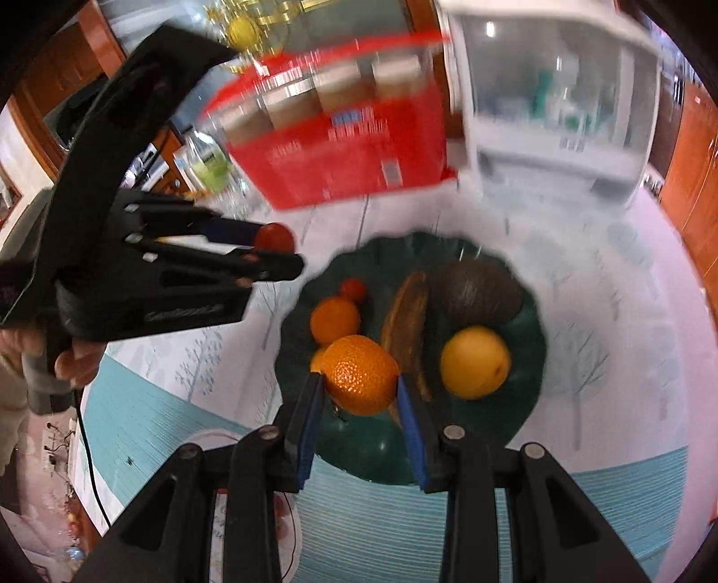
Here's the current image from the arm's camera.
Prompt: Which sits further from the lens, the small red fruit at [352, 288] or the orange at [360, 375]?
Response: The small red fruit.

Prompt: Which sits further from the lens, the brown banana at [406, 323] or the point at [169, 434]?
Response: The point at [169, 434].

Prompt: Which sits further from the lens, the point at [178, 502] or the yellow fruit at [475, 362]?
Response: The yellow fruit at [475, 362].

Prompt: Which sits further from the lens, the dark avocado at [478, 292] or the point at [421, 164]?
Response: The point at [421, 164].

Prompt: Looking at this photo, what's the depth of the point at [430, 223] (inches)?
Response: 12.5 in.

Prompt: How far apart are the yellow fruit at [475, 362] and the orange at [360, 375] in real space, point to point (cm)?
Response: 9.8 cm.

